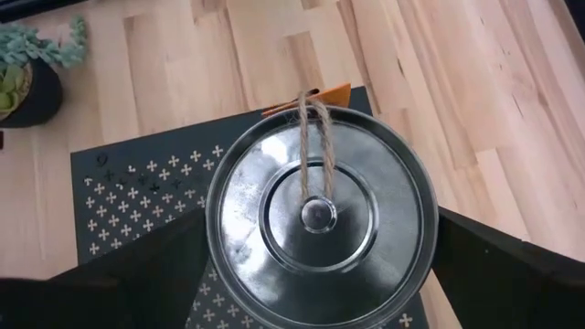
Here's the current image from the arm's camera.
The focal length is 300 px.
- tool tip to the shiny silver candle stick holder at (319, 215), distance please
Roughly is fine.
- Distance from the claw tips to the shiny silver candle stick holder at (319, 215) is estimated at 2 cm.
